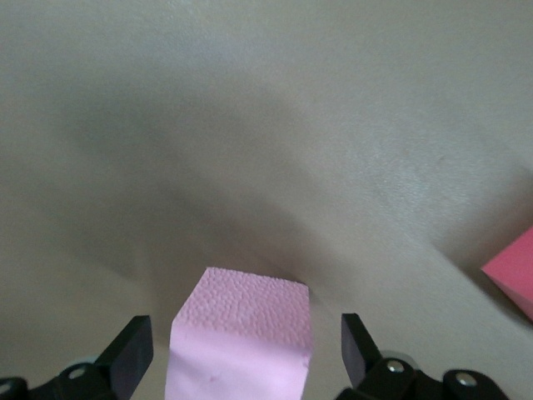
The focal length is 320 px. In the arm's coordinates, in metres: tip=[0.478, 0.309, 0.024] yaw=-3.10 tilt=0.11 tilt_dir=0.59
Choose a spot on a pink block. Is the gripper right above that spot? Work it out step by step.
Pink block: pixel (251, 320)
Going straight down, the gripper lands at: (247, 318)
Error right in the picture ≈ 0.005 m
Error up in the picture ≈ 0.012 m
Picture right, in the arm's axes = (cos(yaw), sin(yaw)) = (cos(-3.10), sin(-3.10)) = (-0.999, -0.042)
Picture up, in the arm's axes = (-sin(yaw), cos(yaw)) = (0.042, -0.999)
Move = error right × picture right + error up × picture up = 0.005 × (-0.999, -0.042) + 0.012 × (0.042, -0.999) = (-0.004, -0.012) m
Target = tip + move = (0.478, 0.309) + (-0.004, -0.012) = (0.474, 0.297) m
Distance to move = √((-0.004)² + (-0.012)²) = 0.013 m
Lined up (within 0.02 m)? 0.013 < 0.02, so yes
